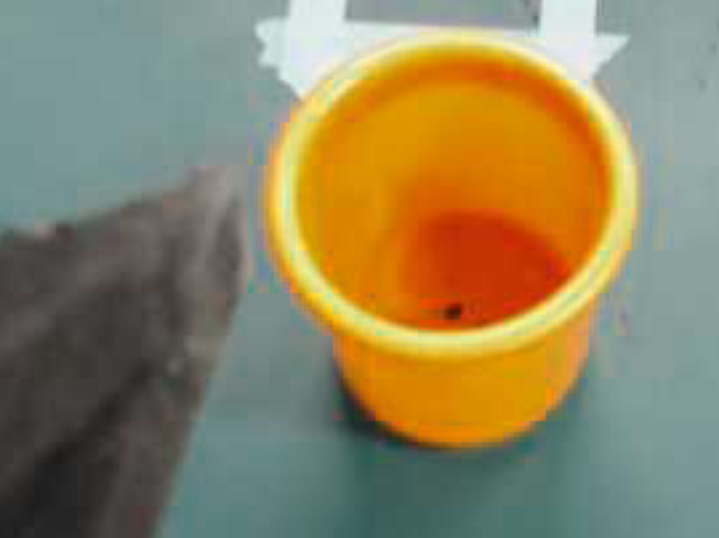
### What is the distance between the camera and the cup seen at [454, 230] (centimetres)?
around 32.3 centimetres

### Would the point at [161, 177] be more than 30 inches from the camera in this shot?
no

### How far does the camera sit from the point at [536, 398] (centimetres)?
around 29.4 centimetres

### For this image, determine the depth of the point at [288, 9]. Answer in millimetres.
around 356 millimetres

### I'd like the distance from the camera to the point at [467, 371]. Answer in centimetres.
around 26.8 centimetres

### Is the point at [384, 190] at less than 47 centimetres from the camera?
yes

